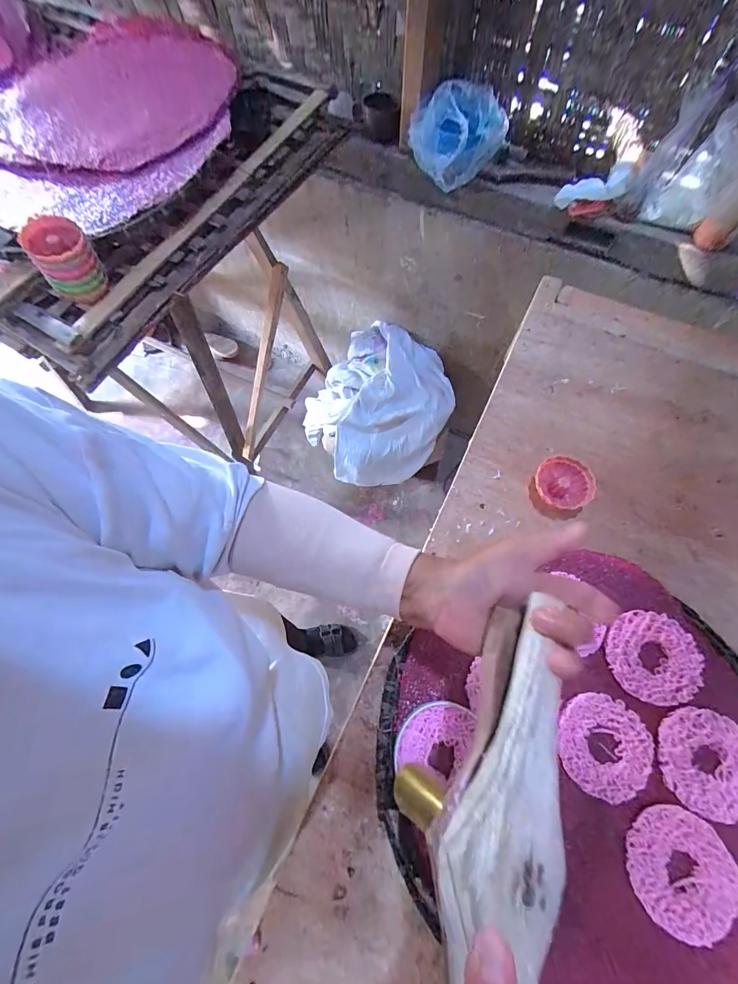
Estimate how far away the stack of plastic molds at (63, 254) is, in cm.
44.1
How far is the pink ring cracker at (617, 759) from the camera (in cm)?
32.9
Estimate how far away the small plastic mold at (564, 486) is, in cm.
41.8
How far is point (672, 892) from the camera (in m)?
0.292
